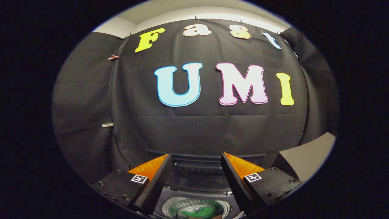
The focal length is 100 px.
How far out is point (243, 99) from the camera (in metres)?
0.59

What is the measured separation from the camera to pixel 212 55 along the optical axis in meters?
0.58

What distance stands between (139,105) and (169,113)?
0.25 m

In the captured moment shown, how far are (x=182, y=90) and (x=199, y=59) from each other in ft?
0.91

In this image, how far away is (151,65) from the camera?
0.61 meters

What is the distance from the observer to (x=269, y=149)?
0.58m

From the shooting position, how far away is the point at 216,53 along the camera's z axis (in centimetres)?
57.1

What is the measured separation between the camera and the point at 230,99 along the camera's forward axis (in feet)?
1.95

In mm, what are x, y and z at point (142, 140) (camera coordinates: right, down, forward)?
(-429, 244, 664)

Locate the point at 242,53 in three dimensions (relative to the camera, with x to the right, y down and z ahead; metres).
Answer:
(0.333, -0.512, 0.552)

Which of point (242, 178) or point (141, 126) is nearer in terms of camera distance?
point (242, 178)

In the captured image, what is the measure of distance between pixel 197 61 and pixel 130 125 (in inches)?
29.14

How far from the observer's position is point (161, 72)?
1.998 ft

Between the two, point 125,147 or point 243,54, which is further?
point 125,147

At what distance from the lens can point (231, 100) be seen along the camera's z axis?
0.59 meters

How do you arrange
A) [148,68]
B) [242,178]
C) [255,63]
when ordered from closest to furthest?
[242,178] < [255,63] < [148,68]

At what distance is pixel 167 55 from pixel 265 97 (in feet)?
2.58

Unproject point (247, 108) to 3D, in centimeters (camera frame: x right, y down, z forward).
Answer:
(32.5, -4.1, 58.6)

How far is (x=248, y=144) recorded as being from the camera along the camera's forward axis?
1.960ft

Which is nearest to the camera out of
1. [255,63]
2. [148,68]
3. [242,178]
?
[242,178]

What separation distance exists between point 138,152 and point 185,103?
0.64 metres

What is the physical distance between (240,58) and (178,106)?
595 millimetres

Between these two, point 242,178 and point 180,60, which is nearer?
point 242,178
